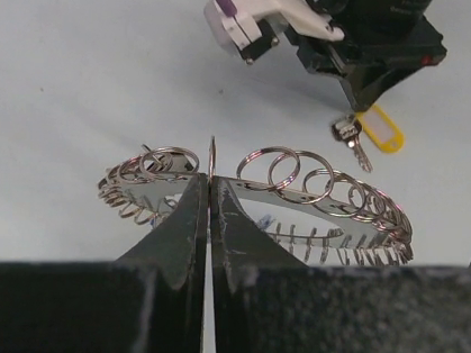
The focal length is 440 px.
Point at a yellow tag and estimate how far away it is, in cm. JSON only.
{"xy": [379, 125], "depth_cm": 38.3}
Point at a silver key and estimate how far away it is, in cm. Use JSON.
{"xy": [346, 129], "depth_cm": 38.5}
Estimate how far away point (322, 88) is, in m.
0.403
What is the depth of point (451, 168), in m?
0.363
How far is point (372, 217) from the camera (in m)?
0.185
